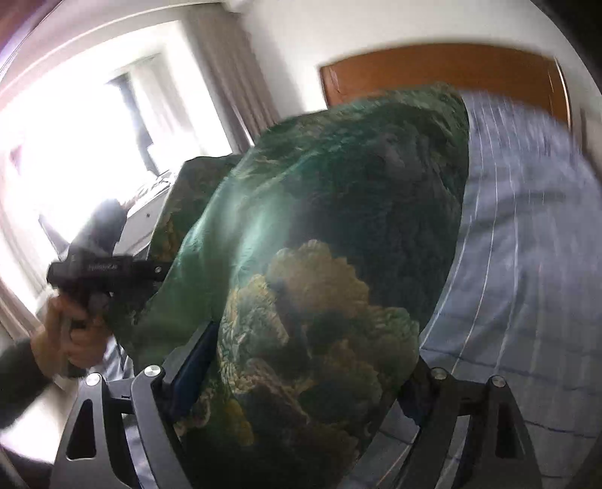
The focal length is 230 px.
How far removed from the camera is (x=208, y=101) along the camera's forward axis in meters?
1.800

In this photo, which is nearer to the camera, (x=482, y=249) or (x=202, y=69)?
(x=482, y=249)

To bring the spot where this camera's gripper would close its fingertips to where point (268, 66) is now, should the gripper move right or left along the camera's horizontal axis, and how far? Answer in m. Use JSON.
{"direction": "left", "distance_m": 0.291}

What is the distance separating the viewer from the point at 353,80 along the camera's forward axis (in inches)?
50.50

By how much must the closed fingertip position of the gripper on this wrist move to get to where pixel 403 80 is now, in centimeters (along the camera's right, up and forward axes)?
(69.1, 118.5, 92.9)

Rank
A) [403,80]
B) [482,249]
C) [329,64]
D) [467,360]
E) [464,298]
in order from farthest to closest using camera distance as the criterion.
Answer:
[329,64], [403,80], [482,249], [464,298], [467,360]

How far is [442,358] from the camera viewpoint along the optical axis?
18.9 cm

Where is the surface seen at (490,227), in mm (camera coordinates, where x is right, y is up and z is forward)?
(359, 57, 317)

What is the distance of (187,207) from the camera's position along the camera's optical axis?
0.591 ft

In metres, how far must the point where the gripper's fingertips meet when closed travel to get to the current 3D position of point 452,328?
0.194

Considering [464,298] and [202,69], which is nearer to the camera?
[464,298]

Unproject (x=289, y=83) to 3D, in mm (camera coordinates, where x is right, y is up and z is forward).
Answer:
(-68, 1676, 1777)

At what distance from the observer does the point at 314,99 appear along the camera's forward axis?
1.757 meters

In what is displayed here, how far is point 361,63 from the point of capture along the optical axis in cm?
115.8

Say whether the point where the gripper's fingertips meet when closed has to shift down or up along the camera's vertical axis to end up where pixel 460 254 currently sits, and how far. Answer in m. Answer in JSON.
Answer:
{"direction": "up", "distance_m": 0.041}

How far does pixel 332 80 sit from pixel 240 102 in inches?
37.42

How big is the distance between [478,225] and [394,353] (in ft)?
1.362

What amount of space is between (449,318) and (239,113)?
2.320 meters

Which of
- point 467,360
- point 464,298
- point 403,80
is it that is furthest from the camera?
point 403,80

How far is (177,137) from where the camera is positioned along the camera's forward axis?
85.52 inches

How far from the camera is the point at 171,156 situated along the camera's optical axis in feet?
7.282

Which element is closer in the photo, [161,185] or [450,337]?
[450,337]

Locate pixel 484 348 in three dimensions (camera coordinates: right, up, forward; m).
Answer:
(0.198, -0.096, 0.170)

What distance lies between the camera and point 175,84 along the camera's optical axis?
1.879 m

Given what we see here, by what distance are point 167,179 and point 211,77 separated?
113.4 centimetres

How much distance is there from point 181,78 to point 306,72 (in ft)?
4.833

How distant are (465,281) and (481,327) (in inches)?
2.83
